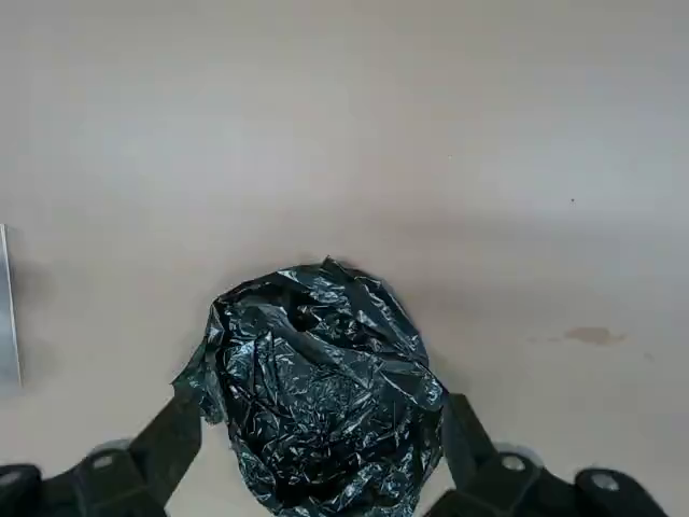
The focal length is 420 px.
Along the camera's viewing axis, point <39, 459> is 60.5cm out.
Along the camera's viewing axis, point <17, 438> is 59.9cm out.
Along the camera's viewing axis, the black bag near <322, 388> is 58.3cm out.
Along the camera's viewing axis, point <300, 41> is 51.1cm out.
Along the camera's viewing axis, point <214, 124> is 52.6cm out.
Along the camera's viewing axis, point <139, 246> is 55.2cm out.
